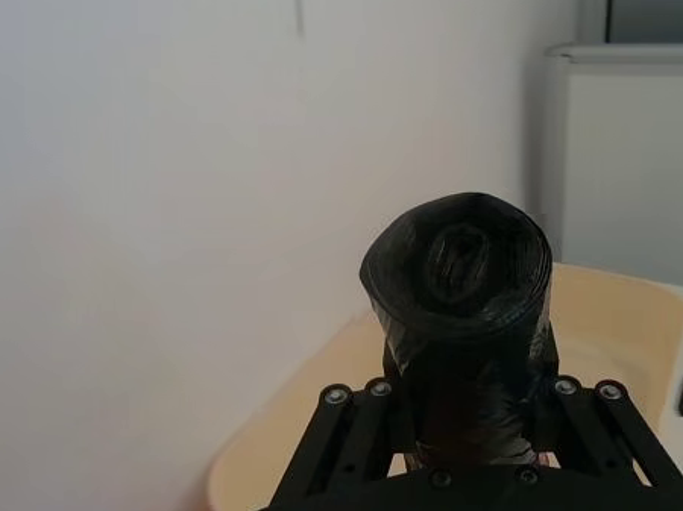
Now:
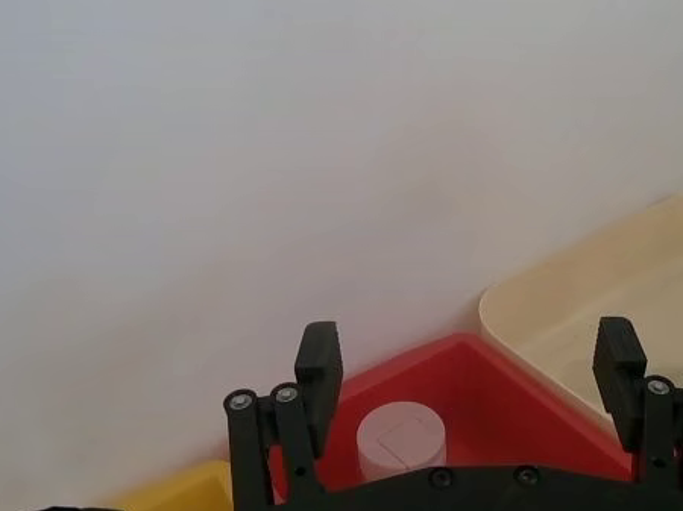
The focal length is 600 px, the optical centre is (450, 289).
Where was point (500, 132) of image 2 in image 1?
[171, 277]
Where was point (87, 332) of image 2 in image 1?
out of view
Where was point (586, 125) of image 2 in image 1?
[288, 231]
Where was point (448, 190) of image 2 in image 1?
[114, 370]
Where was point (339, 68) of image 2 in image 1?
out of view
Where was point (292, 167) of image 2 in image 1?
out of view
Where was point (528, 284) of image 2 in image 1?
[269, 425]
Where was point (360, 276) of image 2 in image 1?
out of view
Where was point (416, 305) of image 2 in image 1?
out of view
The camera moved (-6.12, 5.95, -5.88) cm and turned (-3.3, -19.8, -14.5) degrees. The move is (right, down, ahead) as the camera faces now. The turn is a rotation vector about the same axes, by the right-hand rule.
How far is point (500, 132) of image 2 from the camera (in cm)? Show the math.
In image 1: (171, 277)
Lens distortion: small
Without the rotation = (171, 277) rotated by (3.3, 19.8, 14.5) degrees = (408, 206)
Shift in x = 408 − 500 = -92 px
Pixels from centre = 408 − 450 = -42 px
Depth = (focal length × move right − pixels from centre × move ahead) / shift = (600 × (-6.12) − (-42) × (-5.88)) / (-92) = (-3672 − 246.96) / (-92) = -3918.96 / (-92) = 42.6 cm
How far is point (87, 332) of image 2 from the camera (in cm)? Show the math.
In image 1: out of view, so can't triangulate
Depth by eye ≈ 27.4 cm
